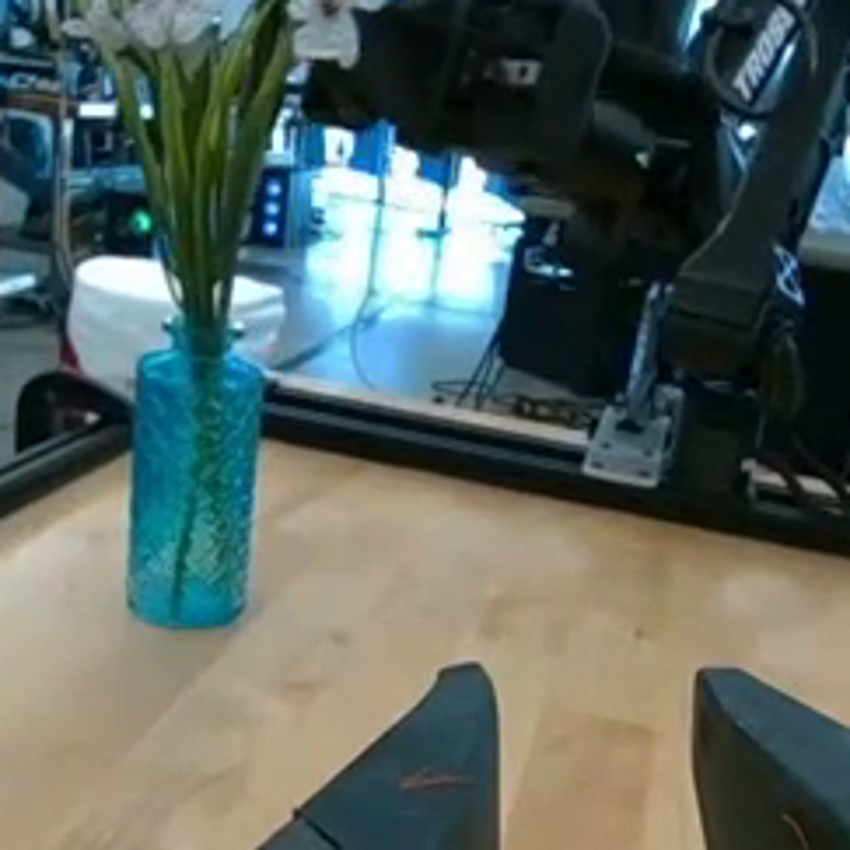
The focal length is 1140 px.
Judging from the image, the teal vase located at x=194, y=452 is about 0.126m long.
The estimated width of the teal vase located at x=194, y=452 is 0.053m.
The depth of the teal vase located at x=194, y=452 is 0.501m.
